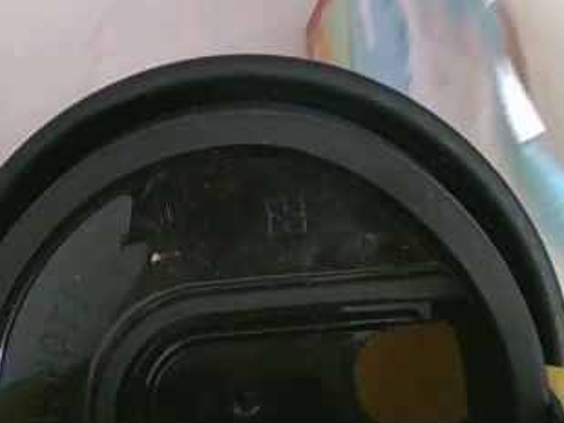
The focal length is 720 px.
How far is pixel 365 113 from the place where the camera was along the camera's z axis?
9.6 cm

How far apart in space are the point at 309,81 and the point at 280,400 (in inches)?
1.59

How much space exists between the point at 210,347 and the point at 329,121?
32 millimetres

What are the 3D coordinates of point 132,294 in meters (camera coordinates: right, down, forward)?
(-0.018, 0.010, 0.089)

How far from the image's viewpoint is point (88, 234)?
0.291 ft

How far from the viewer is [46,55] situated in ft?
1.34

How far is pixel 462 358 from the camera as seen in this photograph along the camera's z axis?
0.296 feet

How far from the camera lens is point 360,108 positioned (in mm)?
96

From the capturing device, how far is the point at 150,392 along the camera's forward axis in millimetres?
88

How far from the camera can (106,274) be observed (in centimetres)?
8.9

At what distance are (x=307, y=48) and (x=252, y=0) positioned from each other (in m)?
0.05

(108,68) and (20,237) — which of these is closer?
(20,237)

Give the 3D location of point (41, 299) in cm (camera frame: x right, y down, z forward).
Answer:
(-3.0, 1.1, 8.7)

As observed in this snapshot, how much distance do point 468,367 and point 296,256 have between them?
0.96 inches

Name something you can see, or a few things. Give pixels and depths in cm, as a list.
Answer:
- takeout coffee [252,327]: 8.9 cm

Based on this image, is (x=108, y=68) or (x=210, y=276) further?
(x=108, y=68)

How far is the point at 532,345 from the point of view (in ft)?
0.29
